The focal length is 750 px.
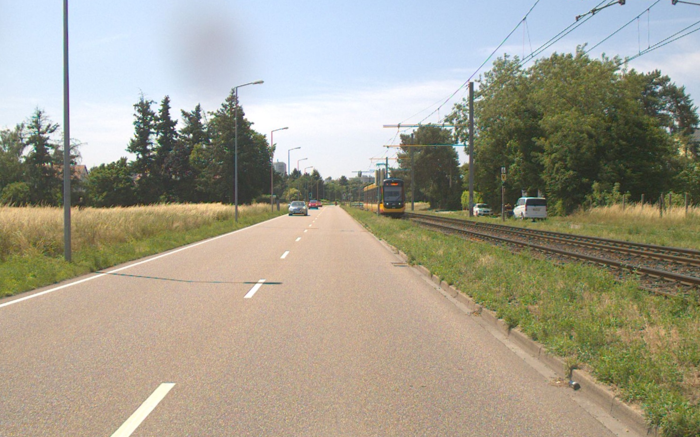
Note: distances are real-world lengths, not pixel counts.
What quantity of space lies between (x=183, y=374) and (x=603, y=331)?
3.95m

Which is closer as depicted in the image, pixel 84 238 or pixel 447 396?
pixel 447 396

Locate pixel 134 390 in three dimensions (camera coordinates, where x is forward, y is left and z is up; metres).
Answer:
(6.21, 1.77, -1.34)

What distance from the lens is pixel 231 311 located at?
10679mm

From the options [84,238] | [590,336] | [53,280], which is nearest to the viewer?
[590,336]

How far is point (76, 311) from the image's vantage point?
10598mm

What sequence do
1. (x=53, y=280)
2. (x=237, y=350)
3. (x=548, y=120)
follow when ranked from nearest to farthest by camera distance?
(x=237, y=350), (x=53, y=280), (x=548, y=120)

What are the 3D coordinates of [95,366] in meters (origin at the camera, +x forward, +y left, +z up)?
(7.09, 2.39, -1.32)

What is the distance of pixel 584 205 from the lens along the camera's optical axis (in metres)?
57.7

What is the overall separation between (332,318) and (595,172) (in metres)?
53.7

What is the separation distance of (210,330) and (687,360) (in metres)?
5.31

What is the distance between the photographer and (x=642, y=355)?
6250 millimetres

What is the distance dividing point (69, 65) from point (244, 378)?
1293cm

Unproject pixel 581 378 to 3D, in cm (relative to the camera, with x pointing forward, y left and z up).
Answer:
(654, -199, -131)

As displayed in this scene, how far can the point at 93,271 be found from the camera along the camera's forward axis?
55.4 feet

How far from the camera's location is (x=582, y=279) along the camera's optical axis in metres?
11.2

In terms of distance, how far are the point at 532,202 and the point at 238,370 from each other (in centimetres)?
5601

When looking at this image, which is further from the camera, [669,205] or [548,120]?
[548,120]

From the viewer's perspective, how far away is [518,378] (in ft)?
22.1

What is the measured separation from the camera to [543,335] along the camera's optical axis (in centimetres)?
799

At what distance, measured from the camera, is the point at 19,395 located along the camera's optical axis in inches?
235

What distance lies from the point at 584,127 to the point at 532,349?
165ft

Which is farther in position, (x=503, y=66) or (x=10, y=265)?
(x=503, y=66)
